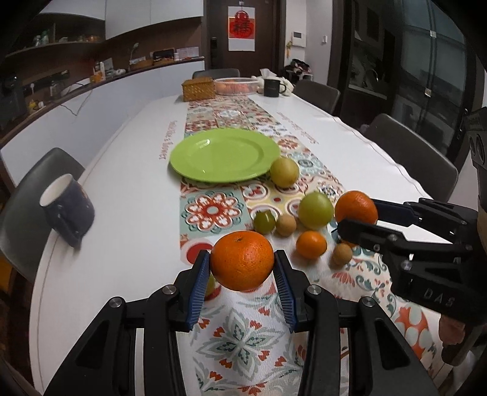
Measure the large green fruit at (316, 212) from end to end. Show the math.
Real size ≈ 4.7 cm
Endpoints: (305, 195), (325, 226)
Size in the image = sqrt((325 - 305)^2 + (226 - 195)^2) = 37 px
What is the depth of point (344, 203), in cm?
13.7
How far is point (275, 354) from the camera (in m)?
0.14
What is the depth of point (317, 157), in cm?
38.8
